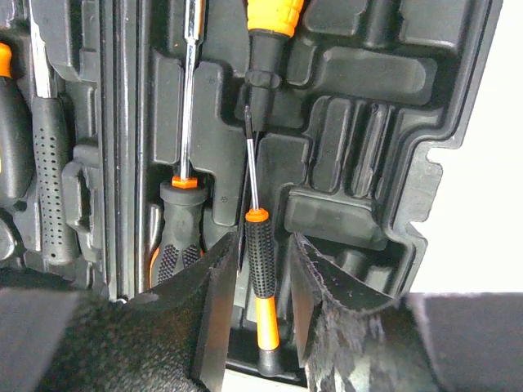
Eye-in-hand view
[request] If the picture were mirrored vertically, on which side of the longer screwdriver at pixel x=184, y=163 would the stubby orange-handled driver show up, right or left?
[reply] right
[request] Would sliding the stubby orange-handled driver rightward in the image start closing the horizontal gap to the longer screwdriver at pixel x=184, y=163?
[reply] no
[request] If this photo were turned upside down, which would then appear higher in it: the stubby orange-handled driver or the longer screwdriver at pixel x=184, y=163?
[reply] the longer screwdriver
